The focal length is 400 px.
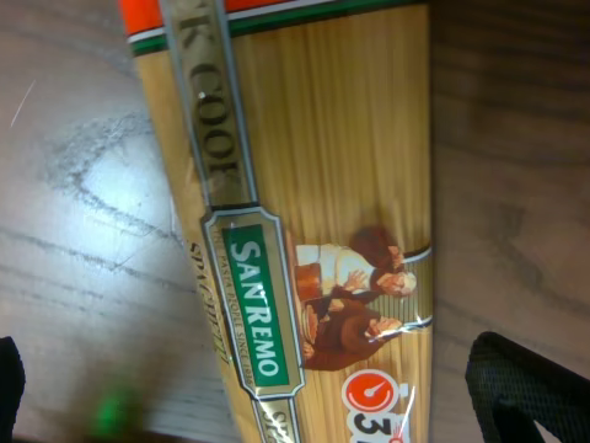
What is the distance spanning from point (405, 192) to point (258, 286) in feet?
0.18

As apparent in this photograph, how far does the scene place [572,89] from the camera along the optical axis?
0.473ft

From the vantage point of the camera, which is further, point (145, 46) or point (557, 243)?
point (557, 243)

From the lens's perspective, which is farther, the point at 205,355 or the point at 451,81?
the point at 205,355

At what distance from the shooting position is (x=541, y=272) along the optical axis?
0.17 metres

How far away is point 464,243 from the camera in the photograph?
0.545 ft

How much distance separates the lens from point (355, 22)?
0.341ft

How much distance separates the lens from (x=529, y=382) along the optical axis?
0.253 feet

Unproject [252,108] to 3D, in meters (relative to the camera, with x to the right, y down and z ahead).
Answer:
(-0.012, -0.031, 0.108)

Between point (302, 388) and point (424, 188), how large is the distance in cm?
8.4

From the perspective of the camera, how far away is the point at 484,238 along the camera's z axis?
16.6cm

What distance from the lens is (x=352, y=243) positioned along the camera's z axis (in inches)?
5.03

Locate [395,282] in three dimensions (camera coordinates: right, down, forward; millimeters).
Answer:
(32, 20, 135)

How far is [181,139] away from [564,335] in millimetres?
185

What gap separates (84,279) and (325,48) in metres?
0.13

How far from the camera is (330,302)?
135 millimetres

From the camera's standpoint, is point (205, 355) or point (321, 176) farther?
point (205, 355)
